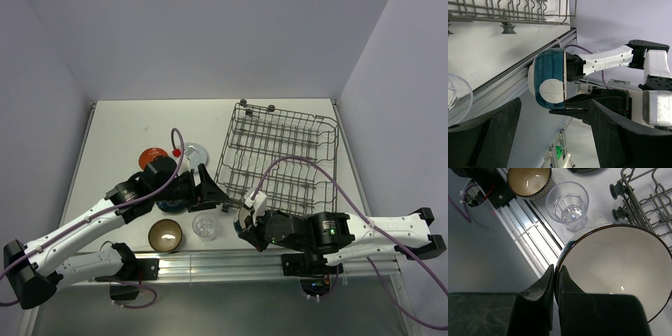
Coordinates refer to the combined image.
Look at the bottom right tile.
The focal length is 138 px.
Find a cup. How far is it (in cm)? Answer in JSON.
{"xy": [568, 204], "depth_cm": 34.1}
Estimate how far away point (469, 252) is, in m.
0.401
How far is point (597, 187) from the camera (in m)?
0.341
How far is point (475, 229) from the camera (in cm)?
40.3
